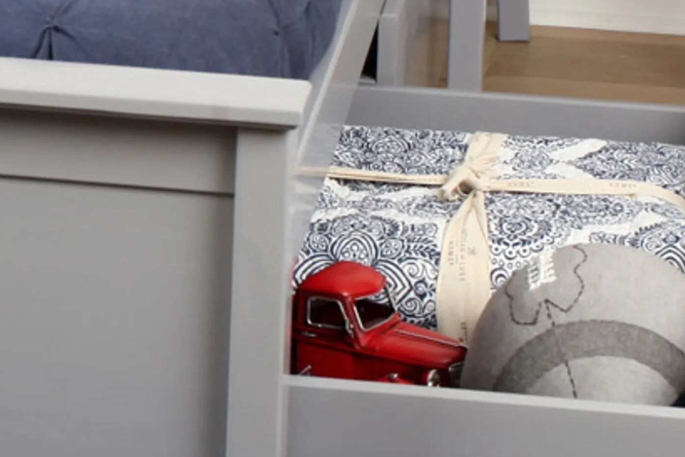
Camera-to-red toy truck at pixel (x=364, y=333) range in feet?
6.7

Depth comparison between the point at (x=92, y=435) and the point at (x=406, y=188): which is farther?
point at (x=406, y=188)

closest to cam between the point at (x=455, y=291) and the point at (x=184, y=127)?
point at (x=184, y=127)

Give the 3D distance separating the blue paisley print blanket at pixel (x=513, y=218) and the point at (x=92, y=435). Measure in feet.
1.6

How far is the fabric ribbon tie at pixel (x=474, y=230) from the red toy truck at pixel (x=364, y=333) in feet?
0.7

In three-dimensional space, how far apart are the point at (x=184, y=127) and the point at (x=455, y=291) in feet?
1.4

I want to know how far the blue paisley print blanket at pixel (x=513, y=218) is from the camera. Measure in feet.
7.3

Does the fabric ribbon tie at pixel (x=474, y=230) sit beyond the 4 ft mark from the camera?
Yes

